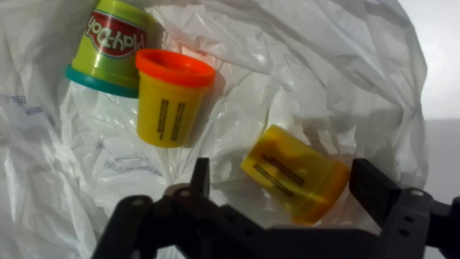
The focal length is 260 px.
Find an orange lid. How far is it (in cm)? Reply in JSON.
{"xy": [171, 62], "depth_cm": 17.7}
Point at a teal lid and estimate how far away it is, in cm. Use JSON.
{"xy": [93, 83], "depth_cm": 16.3}
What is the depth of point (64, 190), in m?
0.228
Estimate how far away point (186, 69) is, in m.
0.177
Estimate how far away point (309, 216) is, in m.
0.159
